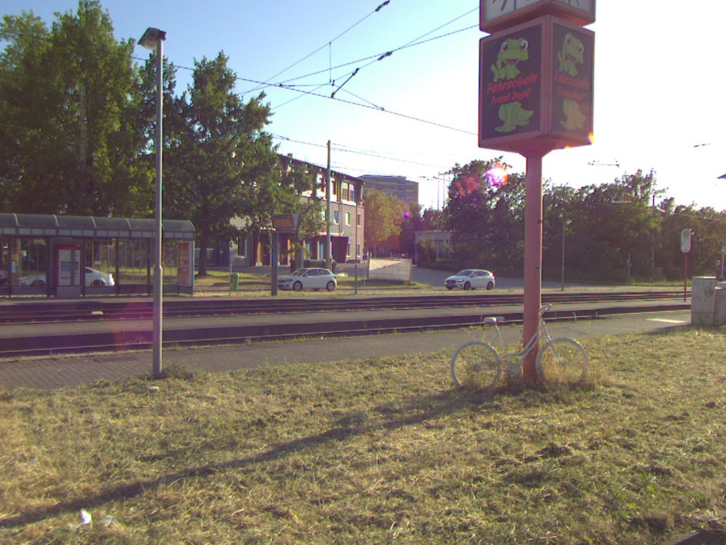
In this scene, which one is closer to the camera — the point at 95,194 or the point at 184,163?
the point at 95,194

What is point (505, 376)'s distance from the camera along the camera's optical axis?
7.56 meters

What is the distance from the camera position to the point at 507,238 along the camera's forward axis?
254 ft

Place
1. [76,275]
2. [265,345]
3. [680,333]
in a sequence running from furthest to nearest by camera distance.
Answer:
[76,275]
[680,333]
[265,345]

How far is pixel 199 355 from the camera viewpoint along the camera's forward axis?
9274 mm

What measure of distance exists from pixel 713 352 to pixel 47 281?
21312 mm

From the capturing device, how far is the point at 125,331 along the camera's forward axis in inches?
484

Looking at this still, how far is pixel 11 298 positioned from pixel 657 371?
17.4 metres

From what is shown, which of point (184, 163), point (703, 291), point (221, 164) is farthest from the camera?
point (184, 163)

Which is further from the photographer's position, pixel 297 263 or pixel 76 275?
pixel 297 263

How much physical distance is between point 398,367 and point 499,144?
3336mm

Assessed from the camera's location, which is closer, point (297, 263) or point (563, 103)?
point (563, 103)

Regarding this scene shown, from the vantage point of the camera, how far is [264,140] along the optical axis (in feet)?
149

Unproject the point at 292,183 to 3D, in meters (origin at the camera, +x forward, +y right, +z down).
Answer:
(47.98, -5.74, -6.95)

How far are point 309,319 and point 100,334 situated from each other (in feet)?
18.0

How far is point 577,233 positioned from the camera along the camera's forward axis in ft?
247

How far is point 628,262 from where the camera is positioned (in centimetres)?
8201

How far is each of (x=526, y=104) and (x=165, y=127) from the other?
32.9m

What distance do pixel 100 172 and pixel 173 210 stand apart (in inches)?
190

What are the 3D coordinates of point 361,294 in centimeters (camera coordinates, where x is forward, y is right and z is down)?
(2724, -15, 96)

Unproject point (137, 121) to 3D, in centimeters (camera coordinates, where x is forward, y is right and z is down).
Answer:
(3646, -1440, -925)

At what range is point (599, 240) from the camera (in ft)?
246

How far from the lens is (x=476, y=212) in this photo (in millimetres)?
74524
